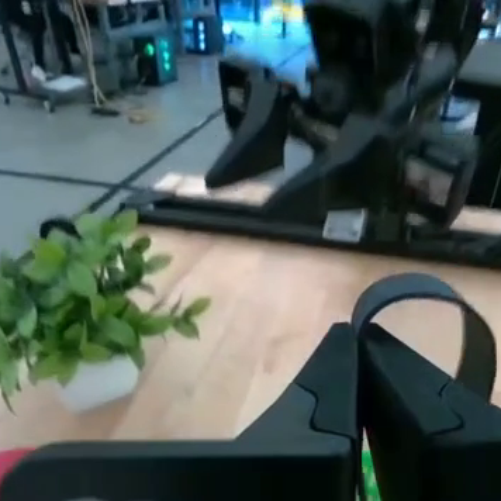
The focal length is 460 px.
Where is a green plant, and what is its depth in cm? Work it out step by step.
Pixel: (56, 318)
Endpoints: (39, 240), (86, 360)
Span in the image = √((86 − 39)² + (360 − 240)²) = 129 px
Physical span ≈ 8.4 cm
Depth = focal length × physical span / span in the image = 460 × 8.4 / 129 = 30.0 cm
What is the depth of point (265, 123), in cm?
26.6
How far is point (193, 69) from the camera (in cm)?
530.4
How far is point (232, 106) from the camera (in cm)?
32.3
